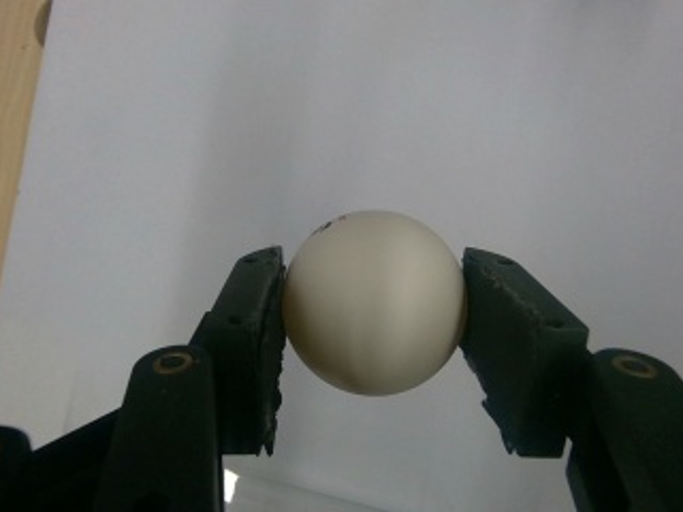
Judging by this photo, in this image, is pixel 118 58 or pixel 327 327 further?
pixel 118 58

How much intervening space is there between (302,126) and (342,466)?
22.9cm

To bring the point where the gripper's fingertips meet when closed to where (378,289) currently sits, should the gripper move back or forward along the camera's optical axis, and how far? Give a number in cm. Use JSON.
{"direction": "back", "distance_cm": 3.5}

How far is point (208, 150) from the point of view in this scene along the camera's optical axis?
33.3cm

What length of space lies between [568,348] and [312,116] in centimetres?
28.2

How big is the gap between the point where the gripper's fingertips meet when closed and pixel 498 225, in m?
0.201

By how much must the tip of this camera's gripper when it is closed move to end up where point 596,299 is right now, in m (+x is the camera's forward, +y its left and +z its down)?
(0.164, -0.144, 0.019)

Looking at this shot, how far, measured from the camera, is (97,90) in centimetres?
35.5

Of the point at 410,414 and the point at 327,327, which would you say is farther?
the point at 410,414

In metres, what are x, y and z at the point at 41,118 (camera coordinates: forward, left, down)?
(0.364, 0.241, -0.110)

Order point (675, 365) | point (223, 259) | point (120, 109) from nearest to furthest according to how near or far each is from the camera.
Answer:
point (675, 365), point (223, 259), point (120, 109)

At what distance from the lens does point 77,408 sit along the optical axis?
0.344 meters

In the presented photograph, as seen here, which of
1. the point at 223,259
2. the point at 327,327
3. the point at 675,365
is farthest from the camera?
the point at 223,259

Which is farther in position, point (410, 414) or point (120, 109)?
point (120, 109)

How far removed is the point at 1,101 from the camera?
1.277 ft

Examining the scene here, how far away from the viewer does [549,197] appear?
286 mm

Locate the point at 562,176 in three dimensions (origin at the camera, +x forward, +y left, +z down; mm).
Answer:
(285, -135, -49)

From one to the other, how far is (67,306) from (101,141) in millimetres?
129

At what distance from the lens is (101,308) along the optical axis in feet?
1.129

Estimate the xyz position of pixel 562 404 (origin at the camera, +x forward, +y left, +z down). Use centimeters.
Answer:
(6.6, -3.1, 2.1)

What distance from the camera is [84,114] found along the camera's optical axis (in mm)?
356

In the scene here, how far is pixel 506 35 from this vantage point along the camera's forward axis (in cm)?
29.6

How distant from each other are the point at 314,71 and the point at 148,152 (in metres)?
0.138

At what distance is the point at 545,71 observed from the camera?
0.952 ft

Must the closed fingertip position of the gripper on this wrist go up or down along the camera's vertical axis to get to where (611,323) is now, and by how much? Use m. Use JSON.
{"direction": "down", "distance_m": 0.032}

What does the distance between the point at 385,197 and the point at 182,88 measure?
17.3 cm

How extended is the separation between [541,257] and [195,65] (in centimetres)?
27.6
